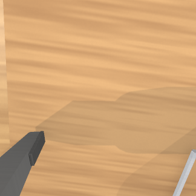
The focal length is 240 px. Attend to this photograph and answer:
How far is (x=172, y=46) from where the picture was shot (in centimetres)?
11.0

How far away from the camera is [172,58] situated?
0.369 feet

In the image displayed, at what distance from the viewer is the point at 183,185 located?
0.455ft

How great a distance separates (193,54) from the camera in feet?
0.363

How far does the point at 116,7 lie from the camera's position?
105 mm
